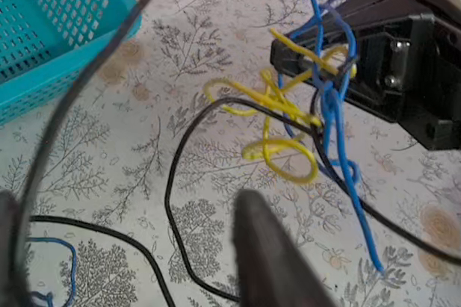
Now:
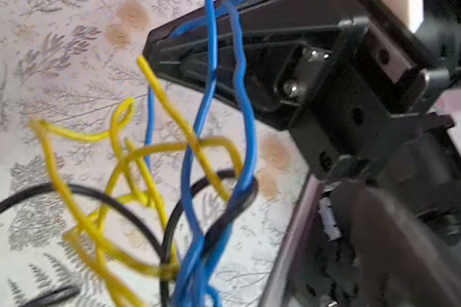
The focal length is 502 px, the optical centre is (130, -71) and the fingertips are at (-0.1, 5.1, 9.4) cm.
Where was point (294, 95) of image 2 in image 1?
[394, 85]
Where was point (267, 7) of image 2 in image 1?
[357, 14]
